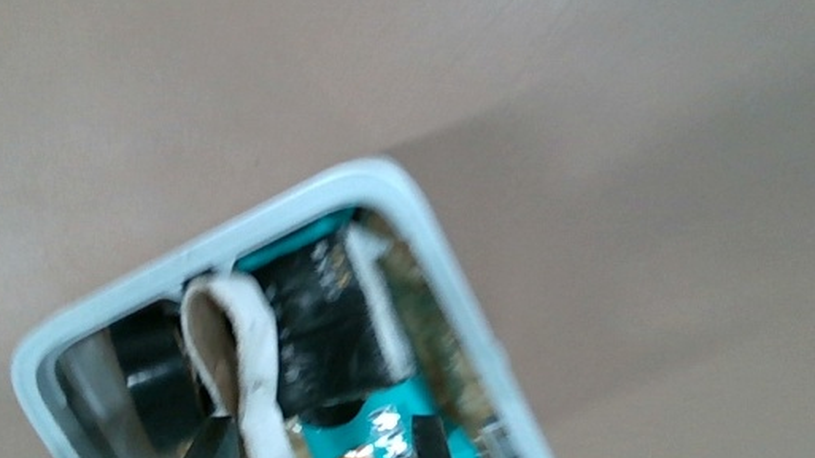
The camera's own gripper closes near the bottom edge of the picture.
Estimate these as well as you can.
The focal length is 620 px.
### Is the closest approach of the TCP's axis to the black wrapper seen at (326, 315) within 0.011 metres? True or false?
false

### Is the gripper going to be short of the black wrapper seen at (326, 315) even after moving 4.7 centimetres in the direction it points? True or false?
false

